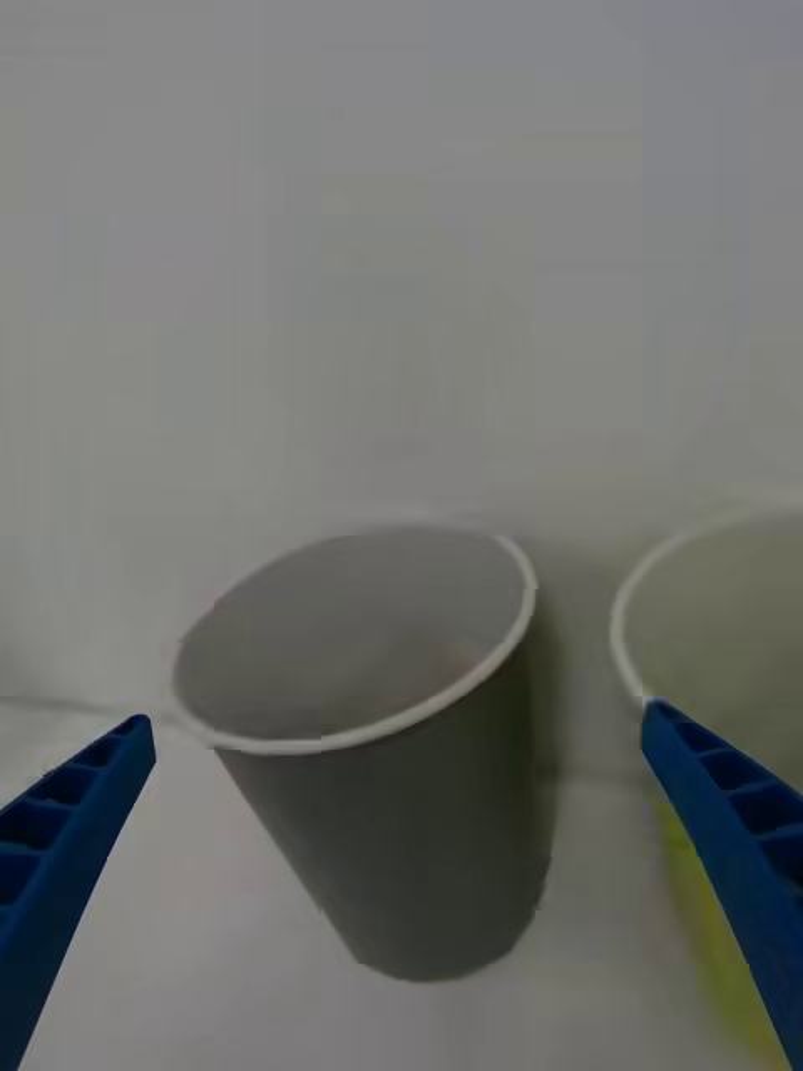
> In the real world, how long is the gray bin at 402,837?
27.6 cm
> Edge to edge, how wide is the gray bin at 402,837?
17.1 cm
